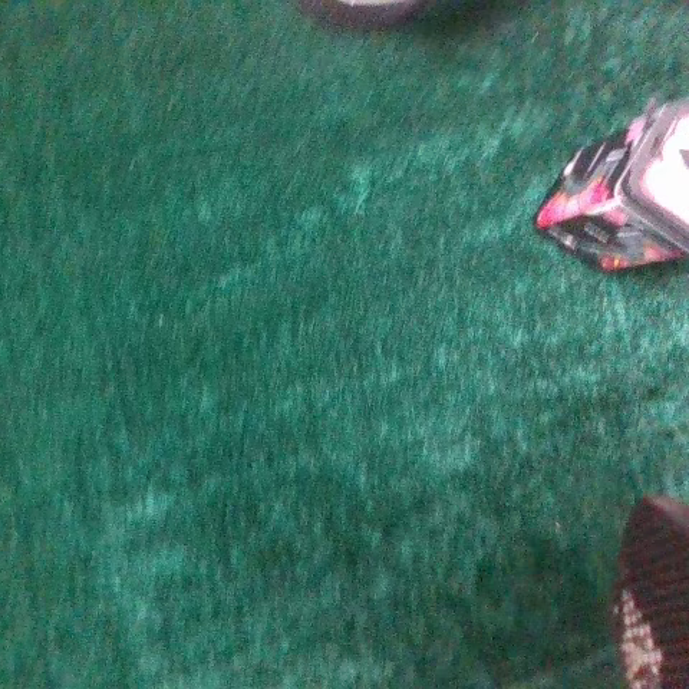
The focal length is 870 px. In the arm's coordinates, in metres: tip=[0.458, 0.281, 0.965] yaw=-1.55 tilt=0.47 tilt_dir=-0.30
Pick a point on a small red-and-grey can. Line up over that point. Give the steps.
Small red-and-grey can: at (623, 201)
Spot straight below the gripper: (152, 443)
Error right in the picture ≈ 0.168 m
Error up in the picture ≈ 0.091 m
Picture right, in the arm's axes = (cos(yaw), sin(yaw)) = (cos(-1.55), sin(-1.55)) = (0.021, -1.000)
Picture up, in the arm's axes = (-sin(yaw), cos(yaw)) = (1.000, 0.021)
Move = error right × picture right + error up × picture up = 0.168 × (0.021, -1.000) + 0.091 × (1.000, 0.021) = (0.095, -0.166) m
Goal = tip + move = (0.458, 0.281) + (0.095, -0.166) = (0.553, 0.115) m
Distance to move = √(0.095² + (-0.166)²) = 0.191 m
Lined up before the move (within 0.02 m)? 0.191 ≥ 0.02, so no
